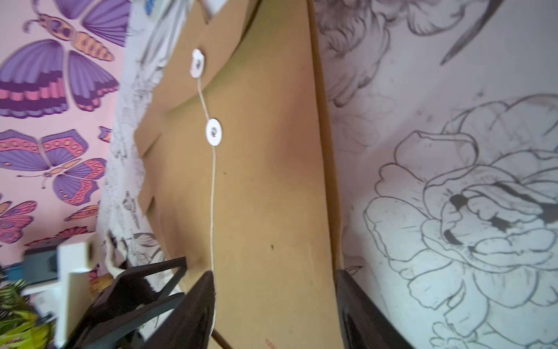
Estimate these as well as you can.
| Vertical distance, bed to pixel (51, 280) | 12.9 centimetres |
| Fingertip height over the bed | 6.6 centimetres |
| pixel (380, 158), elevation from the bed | 0.0 centimetres |
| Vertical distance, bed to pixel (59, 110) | 7.2 centimetres |
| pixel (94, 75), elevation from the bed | 2.6 centimetres |
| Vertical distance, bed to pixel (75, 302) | 11.7 centimetres |
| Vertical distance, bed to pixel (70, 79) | 5.8 centimetres |
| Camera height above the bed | 13.4 centimetres |
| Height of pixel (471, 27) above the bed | 0.0 centimetres |
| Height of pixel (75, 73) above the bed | 5.2 centimetres |
